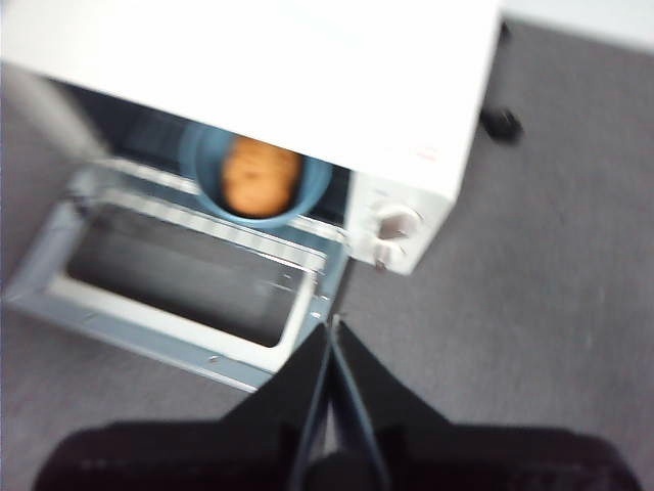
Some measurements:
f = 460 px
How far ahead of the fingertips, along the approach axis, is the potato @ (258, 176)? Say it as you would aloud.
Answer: Two hundred sixty-five millimetres
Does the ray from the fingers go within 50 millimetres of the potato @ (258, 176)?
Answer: No
